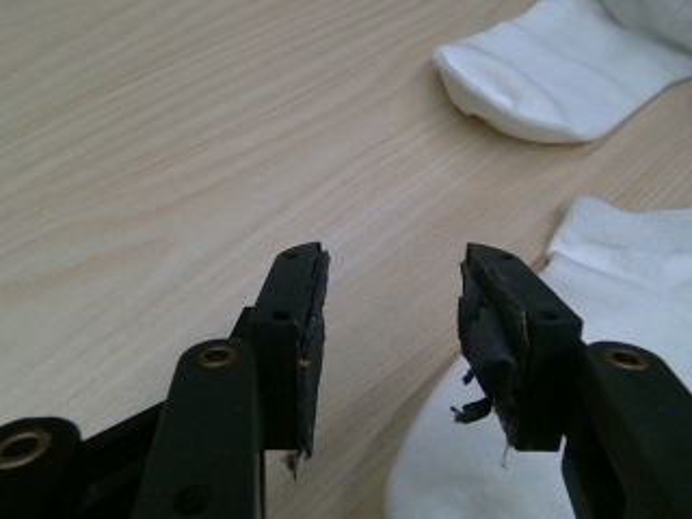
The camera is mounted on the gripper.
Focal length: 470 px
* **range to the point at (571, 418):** 3.0 in
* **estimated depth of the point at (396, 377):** 5.8 in
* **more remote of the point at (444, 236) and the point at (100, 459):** The point at (444, 236)
